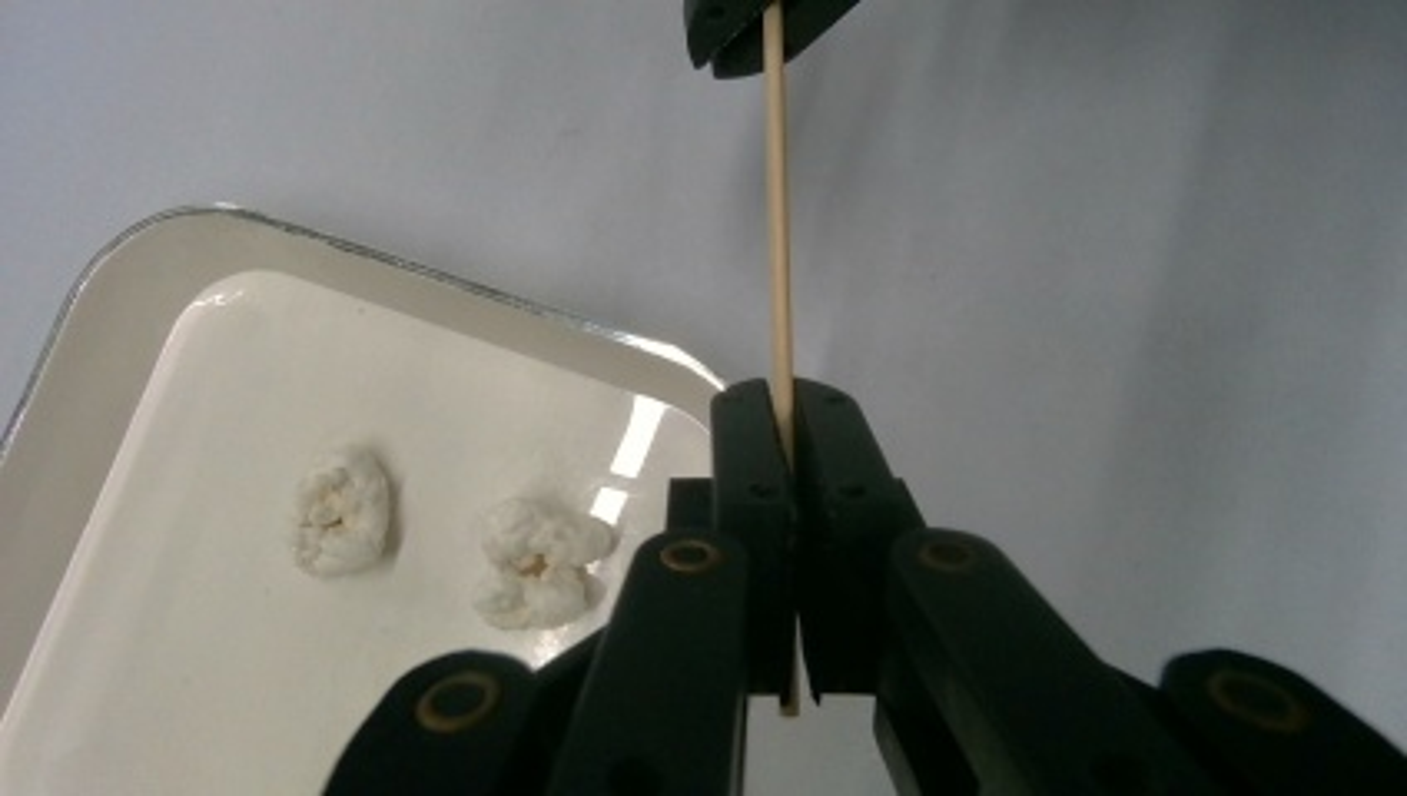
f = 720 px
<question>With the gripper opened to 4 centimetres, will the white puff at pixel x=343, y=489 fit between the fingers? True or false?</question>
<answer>True.</answer>
